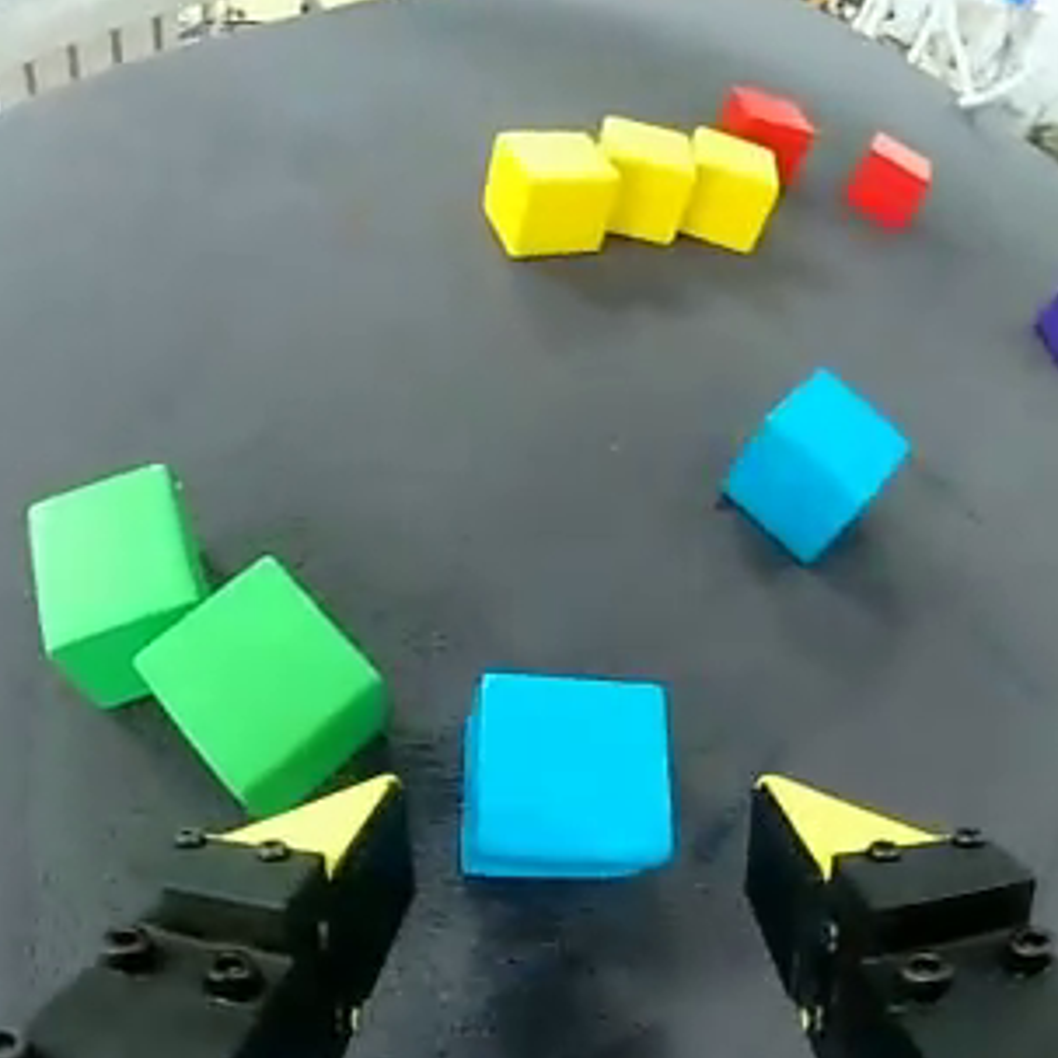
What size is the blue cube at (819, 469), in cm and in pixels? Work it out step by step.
Real size: about 3.0 cm
Opposite edges: (766, 422), (865, 510)
Size in the image = sqrt((865 - 766)^2 + (510 - 422)^2) = 132 px
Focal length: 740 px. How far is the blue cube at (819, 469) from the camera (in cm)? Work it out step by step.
Distance = focal length * real size / size in the image = 740 * 3.0 / 132 = 16.8 cm
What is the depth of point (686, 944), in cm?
12.5
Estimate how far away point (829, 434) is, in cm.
16.6
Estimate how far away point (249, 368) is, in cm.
17.0
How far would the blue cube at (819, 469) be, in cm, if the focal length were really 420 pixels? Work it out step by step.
Distance = focal length * real size / size in the image = 420 * 3.0 / 132 = 9.5 cm
